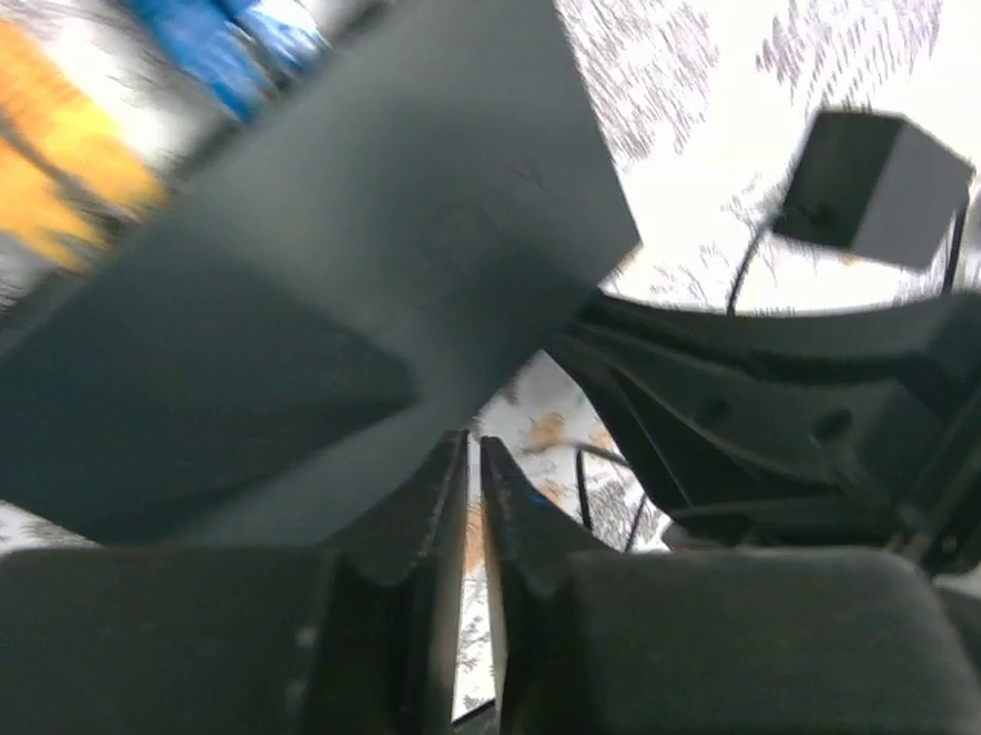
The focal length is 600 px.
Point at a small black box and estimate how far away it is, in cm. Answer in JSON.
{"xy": [877, 192], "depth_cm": 24.5}
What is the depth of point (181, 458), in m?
0.129
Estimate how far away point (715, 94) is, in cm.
21.8
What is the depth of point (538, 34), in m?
0.138
